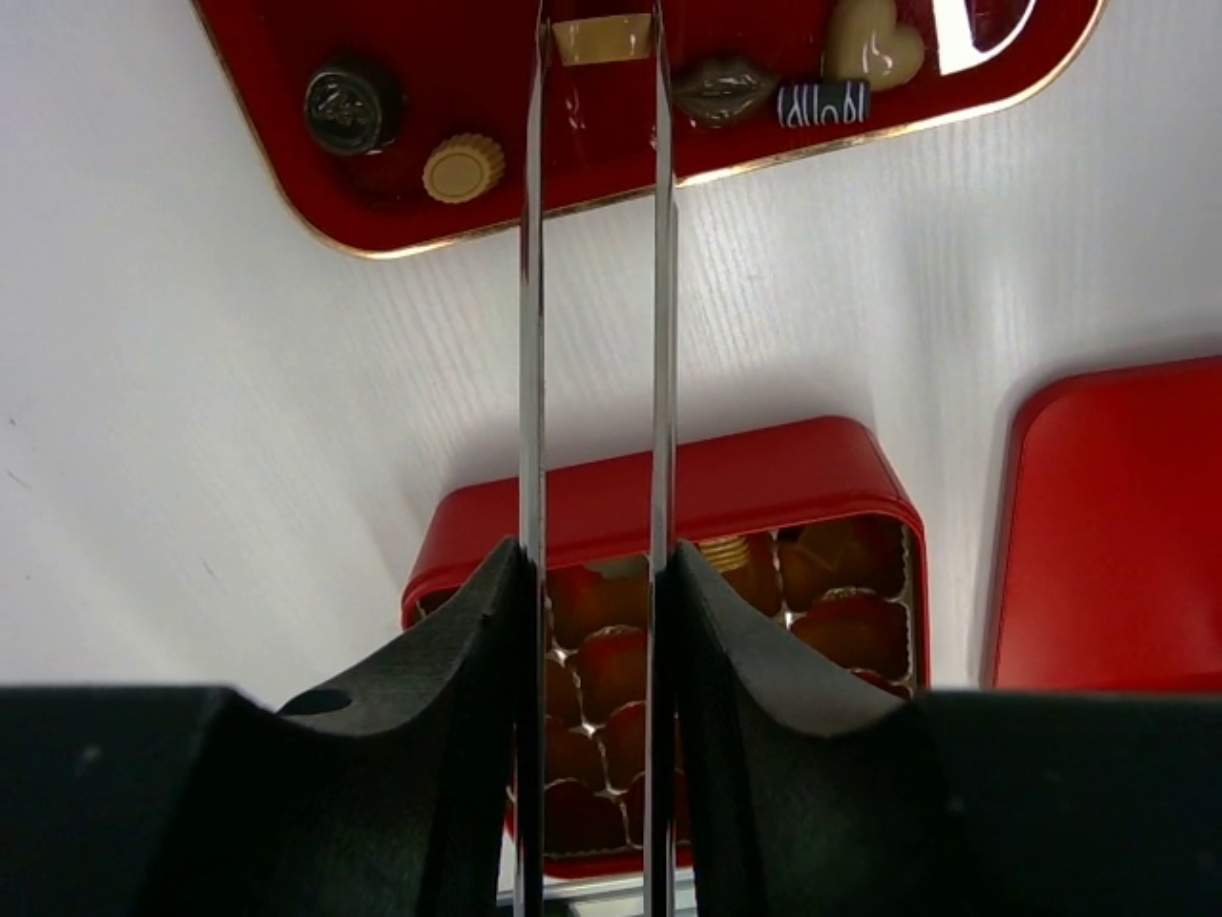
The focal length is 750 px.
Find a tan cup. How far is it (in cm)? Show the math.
Position in the image: (466, 167)
Edges: (424, 187), (501, 148)
Span in pixels = √((501 - 424)² + (187 - 148)²) = 86 px
Actual span ≈ 2.6 cm
Distance = focal length × actual span / span in pixels = 750 × 2.6 / 86 = 22.7 cm
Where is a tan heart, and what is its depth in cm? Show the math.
Position in the image: (875, 41)
Edges: (825, 45), (923, 45)
Span in pixels = 923 - 825 = 98 px
Actual span ≈ 2.7 cm
Distance = focal length × actual span / span in pixels = 750 × 2.7 / 98 = 20.7 cm
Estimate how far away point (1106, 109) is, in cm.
22.7
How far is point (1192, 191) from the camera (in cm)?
23.9
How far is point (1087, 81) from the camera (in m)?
0.223
